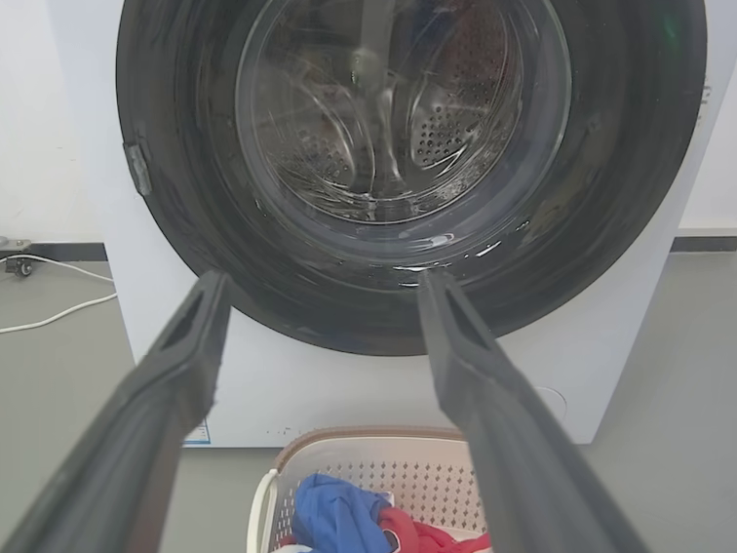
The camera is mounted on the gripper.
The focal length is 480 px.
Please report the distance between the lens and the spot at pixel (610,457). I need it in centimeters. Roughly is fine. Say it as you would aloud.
seventy-three centimetres
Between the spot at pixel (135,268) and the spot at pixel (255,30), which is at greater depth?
the spot at pixel (135,268)
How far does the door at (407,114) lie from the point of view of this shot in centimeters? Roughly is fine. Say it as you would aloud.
forty-nine centimetres
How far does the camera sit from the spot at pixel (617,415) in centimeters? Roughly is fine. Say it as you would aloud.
seventy-nine centimetres
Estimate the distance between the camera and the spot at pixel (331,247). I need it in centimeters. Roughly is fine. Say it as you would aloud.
fifty-two centimetres
